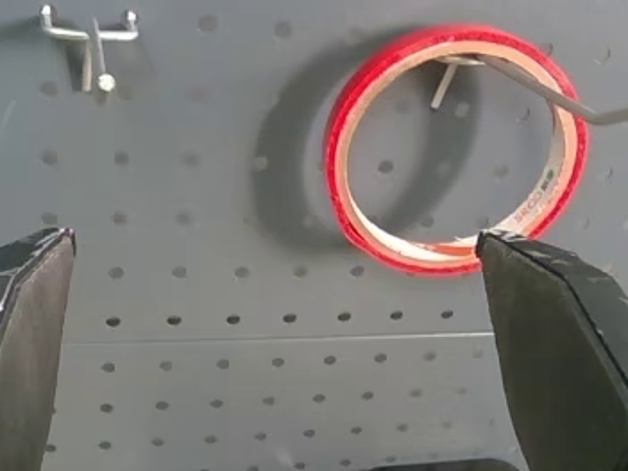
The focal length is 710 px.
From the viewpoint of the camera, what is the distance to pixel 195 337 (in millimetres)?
290

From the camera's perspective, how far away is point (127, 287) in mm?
266

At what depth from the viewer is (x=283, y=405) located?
0.325 metres

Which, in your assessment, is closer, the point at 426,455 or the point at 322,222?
the point at 322,222

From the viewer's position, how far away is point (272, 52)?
23.1cm

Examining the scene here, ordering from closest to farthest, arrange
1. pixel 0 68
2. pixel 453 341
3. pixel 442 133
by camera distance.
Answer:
pixel 0 68
pixel 442 133
pixel 453 341

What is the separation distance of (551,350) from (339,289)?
0.630 feet

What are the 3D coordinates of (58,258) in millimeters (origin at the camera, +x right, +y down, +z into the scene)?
(-42, 4, 111)

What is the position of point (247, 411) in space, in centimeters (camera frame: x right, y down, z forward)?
(-3.0, 7.9, 32.1)

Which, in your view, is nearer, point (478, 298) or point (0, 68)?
point (0, 68)

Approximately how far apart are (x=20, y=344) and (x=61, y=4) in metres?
0.145

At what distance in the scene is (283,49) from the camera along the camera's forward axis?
232 mm

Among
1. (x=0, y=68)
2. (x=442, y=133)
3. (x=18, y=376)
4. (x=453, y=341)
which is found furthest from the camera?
(x=453, y=341)

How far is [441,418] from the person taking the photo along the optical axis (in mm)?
360

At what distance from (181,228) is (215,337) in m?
0.057

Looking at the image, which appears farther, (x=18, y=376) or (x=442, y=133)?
(x=442, y=133)

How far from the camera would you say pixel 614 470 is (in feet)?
0.290

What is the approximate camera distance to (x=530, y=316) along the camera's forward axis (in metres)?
0.113

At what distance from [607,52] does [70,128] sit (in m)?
0.193

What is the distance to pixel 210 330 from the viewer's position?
289 millimetres

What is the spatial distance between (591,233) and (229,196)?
0.159 metres

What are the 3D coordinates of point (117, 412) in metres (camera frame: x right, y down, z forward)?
(-0.085, 0.076, 0.300)
